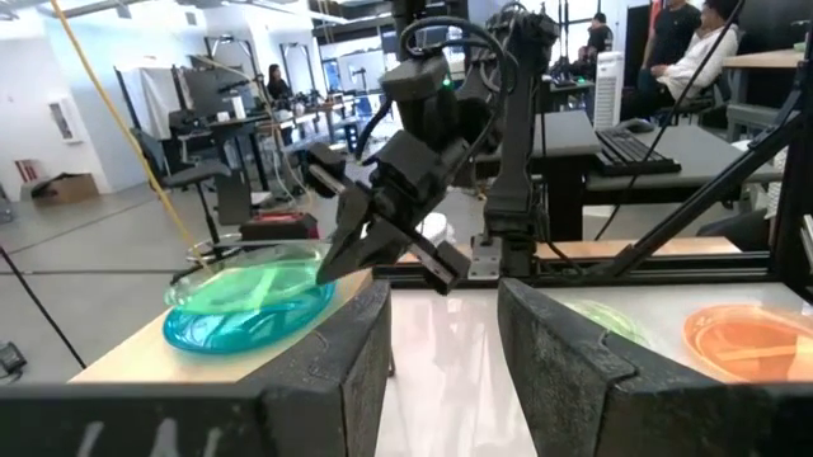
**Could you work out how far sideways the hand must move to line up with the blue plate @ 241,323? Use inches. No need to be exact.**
Best guess: 6 in to the left.

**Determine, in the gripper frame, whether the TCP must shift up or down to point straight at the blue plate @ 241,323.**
Go down.

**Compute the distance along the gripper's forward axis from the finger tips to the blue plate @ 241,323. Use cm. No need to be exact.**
It's 21 cm.

